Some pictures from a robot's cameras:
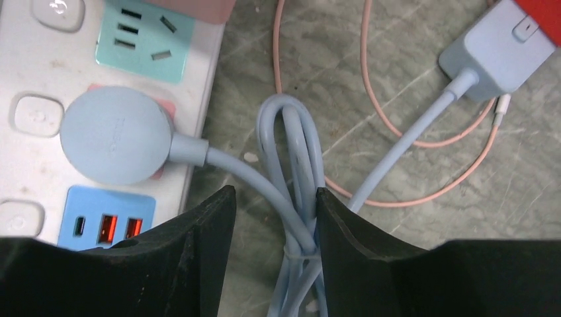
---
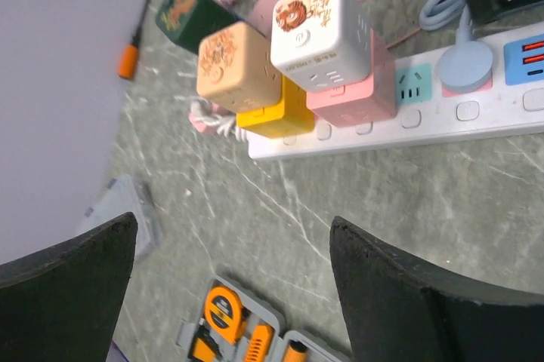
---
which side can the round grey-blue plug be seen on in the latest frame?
right

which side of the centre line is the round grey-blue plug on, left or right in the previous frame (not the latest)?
left

